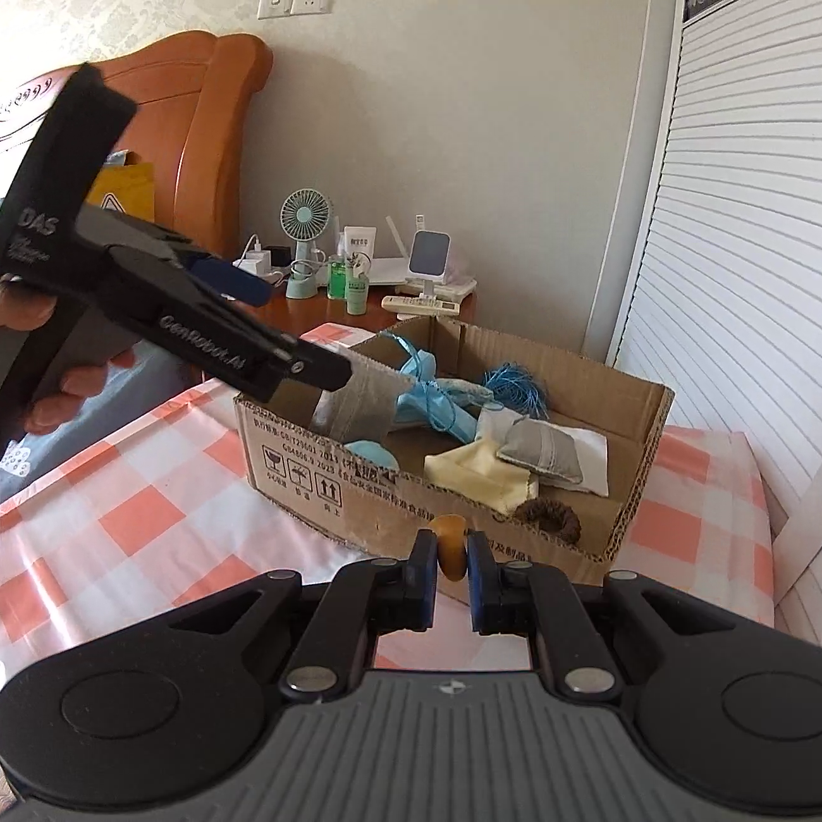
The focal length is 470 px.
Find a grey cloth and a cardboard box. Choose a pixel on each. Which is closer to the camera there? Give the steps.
Grey cloth: at (536, 446), depth ≈ 33.5 cm
Cardboard box: at (360, 503), depth ≈ 26.8 cm
Compare the depths: 26.8 < 33.5
Closer to the camera: cardboard box
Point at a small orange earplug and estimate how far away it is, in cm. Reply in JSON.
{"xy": [452, 529], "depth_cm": 13.2}
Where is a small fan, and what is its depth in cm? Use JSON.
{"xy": [304, 209], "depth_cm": 78.7}
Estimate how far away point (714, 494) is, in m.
0.381
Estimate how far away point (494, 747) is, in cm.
4.5
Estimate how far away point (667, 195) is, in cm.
76.0
